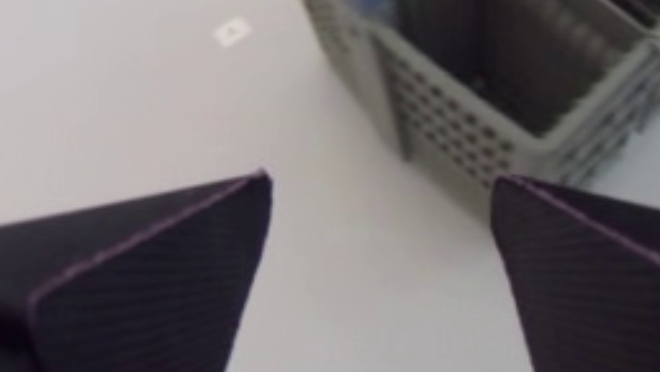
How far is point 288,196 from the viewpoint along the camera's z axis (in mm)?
280

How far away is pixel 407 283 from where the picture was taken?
0.255 metres

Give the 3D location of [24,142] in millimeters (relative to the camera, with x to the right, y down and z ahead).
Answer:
(-188, -17, 325)

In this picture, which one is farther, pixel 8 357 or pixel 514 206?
pixel 514 206

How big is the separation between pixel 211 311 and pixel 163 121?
0.780 ft

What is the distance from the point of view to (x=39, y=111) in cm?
33.1

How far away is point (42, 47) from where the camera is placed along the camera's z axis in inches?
13.83

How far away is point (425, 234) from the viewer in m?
0.260

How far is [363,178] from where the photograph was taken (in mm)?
276

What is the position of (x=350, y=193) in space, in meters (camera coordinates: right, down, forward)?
(0.009, 0.004, 0.275)

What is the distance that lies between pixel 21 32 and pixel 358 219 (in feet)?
0.899

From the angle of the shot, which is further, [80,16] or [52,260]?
[80,16]

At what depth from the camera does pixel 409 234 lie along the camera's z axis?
0.858 feet

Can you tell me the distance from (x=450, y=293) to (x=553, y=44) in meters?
0.116

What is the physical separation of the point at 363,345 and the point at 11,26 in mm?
321

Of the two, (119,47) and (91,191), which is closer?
(91,191)

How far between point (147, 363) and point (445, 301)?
19.4cm

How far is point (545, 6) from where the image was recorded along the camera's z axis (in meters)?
0.183

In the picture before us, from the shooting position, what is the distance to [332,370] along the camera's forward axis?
0.248m

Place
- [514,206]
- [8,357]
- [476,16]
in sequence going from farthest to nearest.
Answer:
[476,16], [514,206], [8,357]

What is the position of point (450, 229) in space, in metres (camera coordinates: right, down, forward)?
(0.053, 0.021, 0.258)

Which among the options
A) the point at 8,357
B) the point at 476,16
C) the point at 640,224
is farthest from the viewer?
the point at 476,16

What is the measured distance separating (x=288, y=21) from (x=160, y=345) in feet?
0.881
